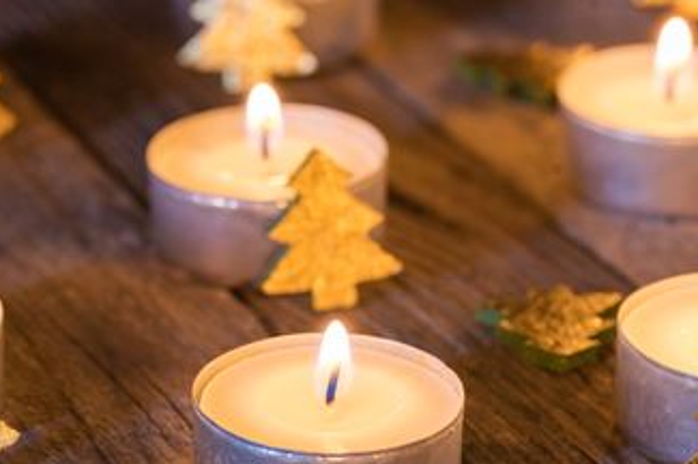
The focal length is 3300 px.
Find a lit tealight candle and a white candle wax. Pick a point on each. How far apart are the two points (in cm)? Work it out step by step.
Lit tealight candle: at (327, 441), depth ≈ 46.7 cm
White candle wax: at (353, 417), depth ≈ 47.3 cm
Difference across the image ≈ 0.5 cm
Depth difference = 47.3 - 46.7 = 0.6 cm
Straight-line distance = sqrt(difference across the image^2 + depth difference^2) = sqrt(0.5^2 + 0.6^2) = 0.8 cm
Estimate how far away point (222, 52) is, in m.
0.605
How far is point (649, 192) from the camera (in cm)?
55.8
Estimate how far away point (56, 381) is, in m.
0.509
